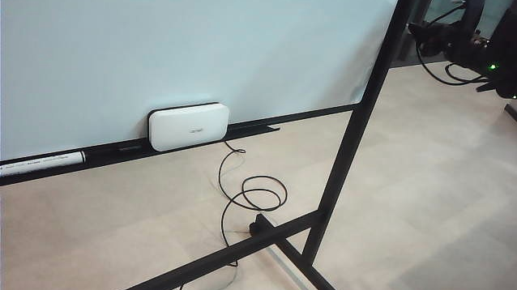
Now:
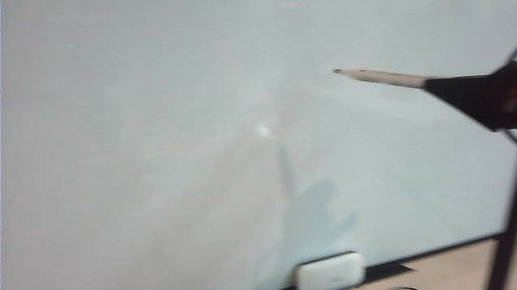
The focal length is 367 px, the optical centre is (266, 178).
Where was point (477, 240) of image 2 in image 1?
[335, 110]
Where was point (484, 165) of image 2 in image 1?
[353, 25]
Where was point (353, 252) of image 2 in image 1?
[218, 103]
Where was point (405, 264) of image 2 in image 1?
[268, 124]
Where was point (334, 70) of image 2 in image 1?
out of view
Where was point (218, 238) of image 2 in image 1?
[31, 54]
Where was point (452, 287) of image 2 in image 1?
[301, 175]
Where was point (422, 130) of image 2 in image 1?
out of view
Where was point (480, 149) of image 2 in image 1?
[353, 5]
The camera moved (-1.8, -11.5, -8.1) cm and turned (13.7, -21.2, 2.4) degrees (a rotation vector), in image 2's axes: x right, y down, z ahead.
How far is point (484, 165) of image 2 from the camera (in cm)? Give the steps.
Same point in image 1: (353, 25)
Lens distortion: small
With the camera's turn undone = (353, 25) rotated by (-13.7, 21.2, -2.4) degrees = (499, 98)
Disparity in y = 98 - 165 = -67 px
Pixels from centre = 98 - 178 = -80 px
Depth = (focal length · move down - pixels from centre · move ahead) / disparity = (367 · (-11.5) - (-80) · (-8.1)) / (-67) = (-4220.5 - 648) / (-67) = -4868.5 / (-67) = 72.7 cm
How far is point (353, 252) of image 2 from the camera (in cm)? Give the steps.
Same point in image 1: (218, 103)
Lens distortion: small
With the camera's turn undone = (218, 103) rotated by (-13.7, 21.2, -2.4) degrees = (355, 191)
Disparity in y = 191 - 252 = -61 px
Pixels from centre = 191 - 178 = 13 px
Depth = (focal length · move down - pixels from centre · move ahead) / disparity = (367 · (-11.5) - 13 · (-8.1)) / (-61) = (-4220.5 - (-105.3)) / (-61) = -4115.2 / (-61) = 67.5 cm
